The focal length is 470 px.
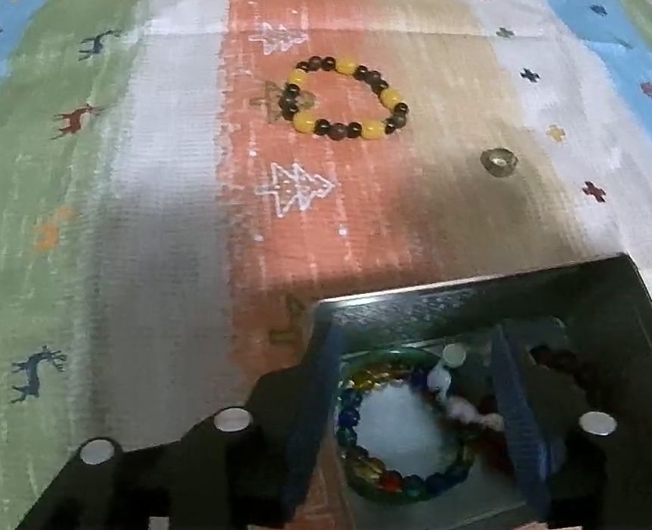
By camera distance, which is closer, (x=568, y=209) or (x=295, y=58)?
(x=568, y=209)

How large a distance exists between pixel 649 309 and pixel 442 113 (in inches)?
7.42

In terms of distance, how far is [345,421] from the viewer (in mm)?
199

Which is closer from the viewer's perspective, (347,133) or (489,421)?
(489,421)

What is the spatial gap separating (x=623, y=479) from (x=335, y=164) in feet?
0.762

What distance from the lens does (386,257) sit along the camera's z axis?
24.1cm

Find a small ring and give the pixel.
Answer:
[498, 160]

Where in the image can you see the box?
[615,315]

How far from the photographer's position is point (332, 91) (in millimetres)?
294

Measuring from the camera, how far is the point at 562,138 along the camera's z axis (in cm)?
29.2

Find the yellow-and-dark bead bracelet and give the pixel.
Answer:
(342,96)

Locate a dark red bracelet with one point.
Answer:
(565,364)

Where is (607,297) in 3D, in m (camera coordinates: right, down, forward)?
(0.127, 0.017, 0.185)

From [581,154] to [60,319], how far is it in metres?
0.340

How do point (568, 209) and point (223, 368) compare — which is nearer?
point (223, 368)

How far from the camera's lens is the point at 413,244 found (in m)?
0.245

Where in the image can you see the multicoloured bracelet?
(403, 431)

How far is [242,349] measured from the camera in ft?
0.697

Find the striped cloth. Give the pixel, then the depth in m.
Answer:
(28, 175), 0.246 m

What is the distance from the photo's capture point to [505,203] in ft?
0.857

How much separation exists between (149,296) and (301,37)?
0.717 feet

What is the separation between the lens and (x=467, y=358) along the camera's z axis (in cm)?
20.6

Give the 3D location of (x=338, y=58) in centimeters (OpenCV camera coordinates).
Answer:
(0.5, -14.6, 31.0)
